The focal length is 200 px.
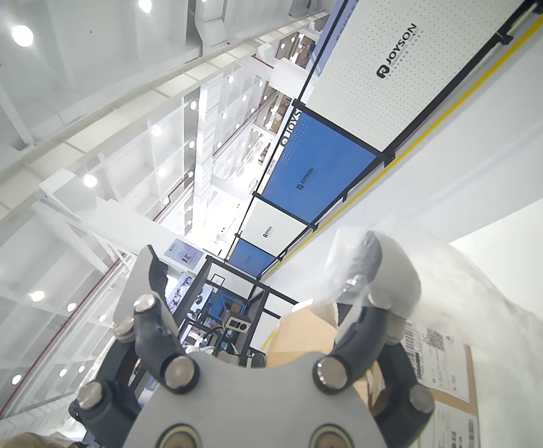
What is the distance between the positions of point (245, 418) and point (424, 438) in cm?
24.8

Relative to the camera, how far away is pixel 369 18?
129.1 cm

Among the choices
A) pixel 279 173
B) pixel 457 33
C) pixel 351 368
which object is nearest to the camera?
pixel 351 368

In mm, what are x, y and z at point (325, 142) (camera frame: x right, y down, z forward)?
(593, -806, 1992)

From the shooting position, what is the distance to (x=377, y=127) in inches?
69.04

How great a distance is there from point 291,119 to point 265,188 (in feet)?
3.081

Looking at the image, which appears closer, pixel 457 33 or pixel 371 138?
pixel 457 33

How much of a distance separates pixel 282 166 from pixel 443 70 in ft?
5.137

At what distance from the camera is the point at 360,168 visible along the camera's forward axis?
6.795 feet

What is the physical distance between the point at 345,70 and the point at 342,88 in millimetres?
132

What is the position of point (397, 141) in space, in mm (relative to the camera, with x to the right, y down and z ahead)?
(1192, -748, 1779)

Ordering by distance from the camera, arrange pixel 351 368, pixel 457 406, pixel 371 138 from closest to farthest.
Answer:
pixel 351 368 < pixel 457 406 < pixel 371 138

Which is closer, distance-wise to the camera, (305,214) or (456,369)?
(456,369)

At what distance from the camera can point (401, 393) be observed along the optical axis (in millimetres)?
64

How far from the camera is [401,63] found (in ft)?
4.573

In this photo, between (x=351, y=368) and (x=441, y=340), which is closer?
(x=351, y=368)

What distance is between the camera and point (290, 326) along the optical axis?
1.359 feet

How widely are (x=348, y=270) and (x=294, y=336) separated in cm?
33.7

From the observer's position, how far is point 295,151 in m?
2.164

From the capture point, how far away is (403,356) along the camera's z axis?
0.074 meters

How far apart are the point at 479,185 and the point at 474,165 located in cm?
16.3

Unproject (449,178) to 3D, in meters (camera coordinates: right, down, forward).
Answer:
(1.132, -0.283, 1.191)

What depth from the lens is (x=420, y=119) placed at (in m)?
1.634
